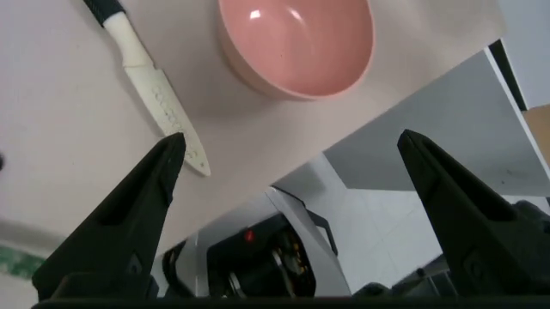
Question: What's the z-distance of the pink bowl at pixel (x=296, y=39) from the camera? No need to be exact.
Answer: ~0.29 m.

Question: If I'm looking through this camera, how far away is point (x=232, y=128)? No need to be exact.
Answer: ~0.27 m.

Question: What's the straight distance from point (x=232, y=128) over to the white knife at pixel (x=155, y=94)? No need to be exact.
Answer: ~0.07 m.

